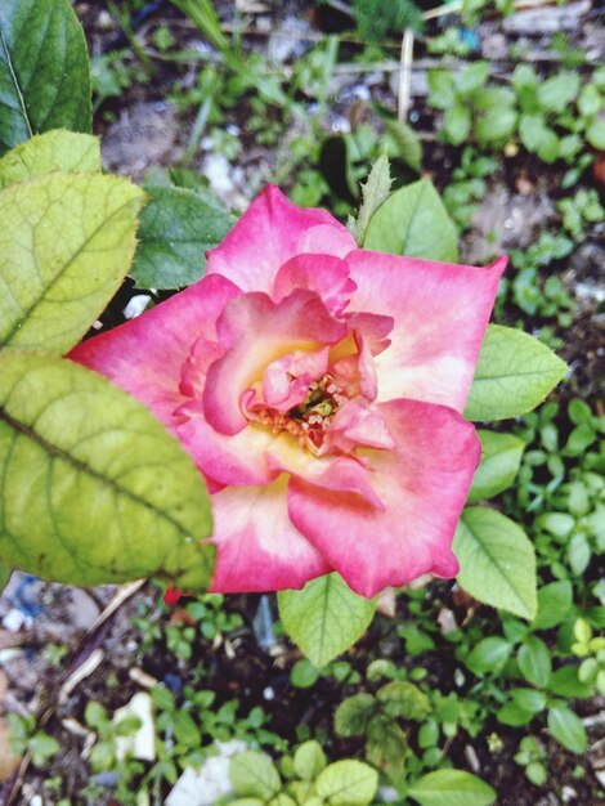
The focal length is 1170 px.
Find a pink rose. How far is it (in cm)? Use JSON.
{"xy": [314, 399], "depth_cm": 25.0}
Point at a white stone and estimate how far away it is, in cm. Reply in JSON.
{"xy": [142, 735], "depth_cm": 40.9}
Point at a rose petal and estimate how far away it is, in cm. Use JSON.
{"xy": [404, 498], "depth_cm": 23.6}
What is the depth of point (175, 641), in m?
0.411
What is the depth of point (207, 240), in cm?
27.7
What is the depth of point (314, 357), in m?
0.237
